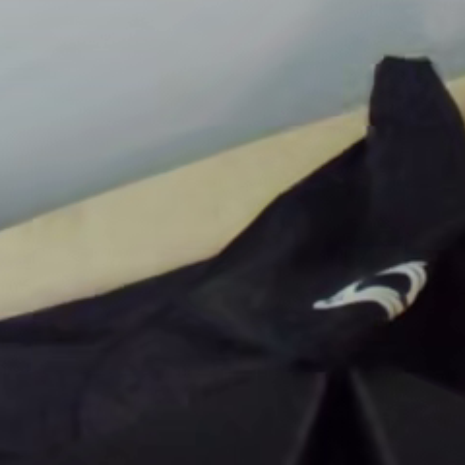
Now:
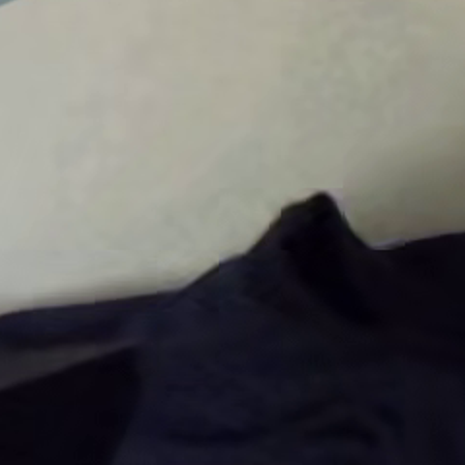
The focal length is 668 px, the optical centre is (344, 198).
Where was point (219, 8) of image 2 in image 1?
[254, 185]
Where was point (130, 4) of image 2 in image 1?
[203, 186]
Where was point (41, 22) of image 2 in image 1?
[147, 197]
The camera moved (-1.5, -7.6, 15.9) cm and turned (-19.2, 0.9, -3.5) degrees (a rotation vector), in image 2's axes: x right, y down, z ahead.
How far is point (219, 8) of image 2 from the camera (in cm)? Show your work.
Match in image 1: (254, 185)
Lens distortion: too large to triangulate
Depth by eye ≈ 19.4 cm
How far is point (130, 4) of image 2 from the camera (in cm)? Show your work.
Match in image 1: (203, 186)
Lens distortion: too large to triangulate
Depth by eye ≈ 20.6 cm
